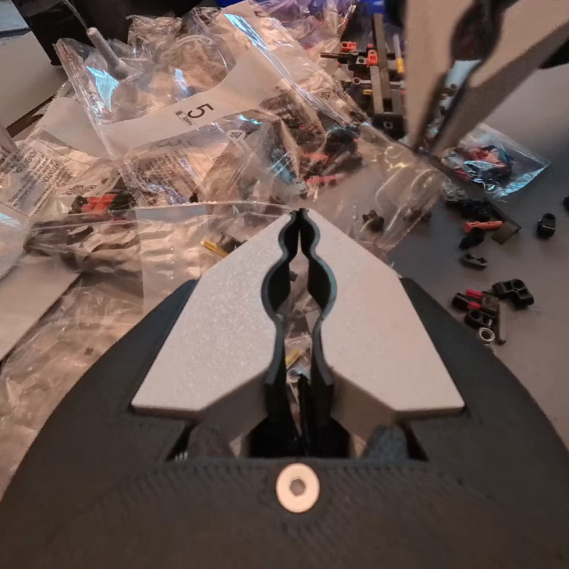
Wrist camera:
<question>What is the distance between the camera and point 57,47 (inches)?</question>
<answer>Around 10.5 in.</answer>
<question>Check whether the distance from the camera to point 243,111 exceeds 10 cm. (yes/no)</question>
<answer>yes</answer>
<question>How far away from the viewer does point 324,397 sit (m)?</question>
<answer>I'd estimate 0.076 m.</answer>
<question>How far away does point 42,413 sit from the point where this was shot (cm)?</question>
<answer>18.7 cm or so.</answer>
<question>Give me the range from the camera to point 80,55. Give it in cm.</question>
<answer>Maybe 26.9 cm.</answer>
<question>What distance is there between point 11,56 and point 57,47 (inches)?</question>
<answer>They're about 8.8 in apart.</answer>
